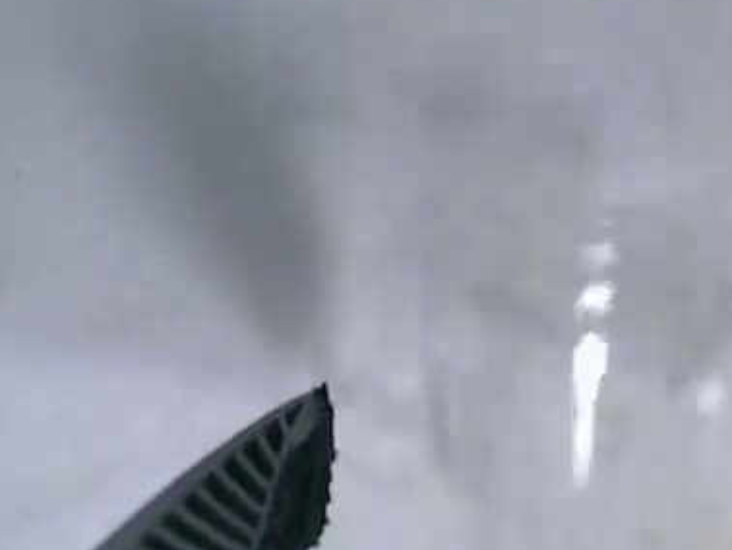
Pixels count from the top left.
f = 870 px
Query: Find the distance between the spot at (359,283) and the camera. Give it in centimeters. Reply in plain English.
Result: Roughly 12.8 cm from the viewpoint.
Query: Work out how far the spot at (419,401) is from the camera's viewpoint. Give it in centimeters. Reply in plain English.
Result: 13.6 cm or so.
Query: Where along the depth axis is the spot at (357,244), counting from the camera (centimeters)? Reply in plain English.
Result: The spot at (357,244) sits about 12.7 cm away.
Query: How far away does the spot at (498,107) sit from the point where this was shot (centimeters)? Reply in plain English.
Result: It's about 11.8 cm away.
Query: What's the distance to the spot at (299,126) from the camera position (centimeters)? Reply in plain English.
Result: The depth is 11.8 cm.
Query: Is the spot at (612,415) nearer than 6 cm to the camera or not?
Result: Nope.
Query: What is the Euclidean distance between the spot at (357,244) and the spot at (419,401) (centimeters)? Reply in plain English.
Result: About 2.8 cm.
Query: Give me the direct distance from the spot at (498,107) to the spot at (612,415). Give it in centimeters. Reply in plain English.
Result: About 5.4 cm apart.
